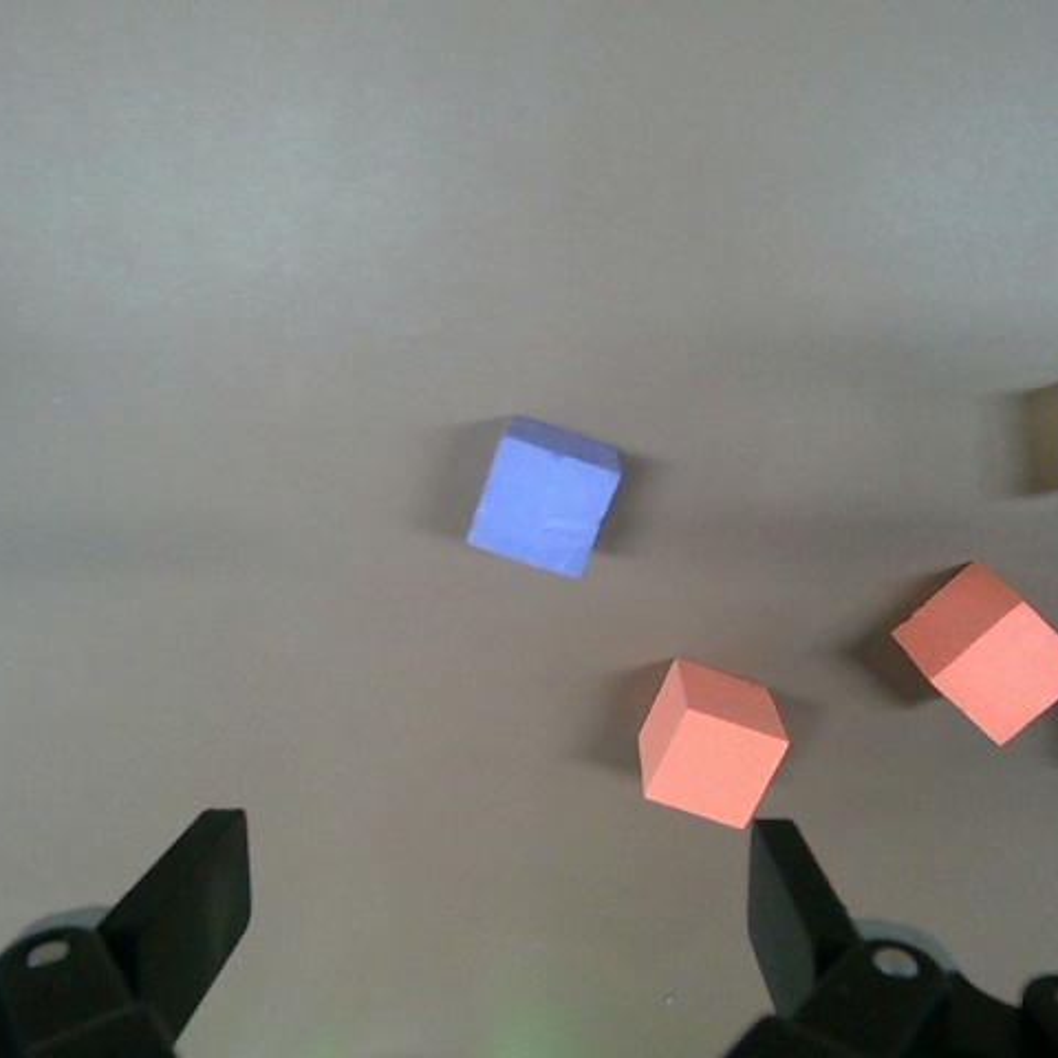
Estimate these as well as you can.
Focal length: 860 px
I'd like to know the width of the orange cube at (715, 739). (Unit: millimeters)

78

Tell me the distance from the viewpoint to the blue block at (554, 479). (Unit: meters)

0.411

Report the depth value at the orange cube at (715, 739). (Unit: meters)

0.451

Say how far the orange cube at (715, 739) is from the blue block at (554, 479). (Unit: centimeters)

16.4

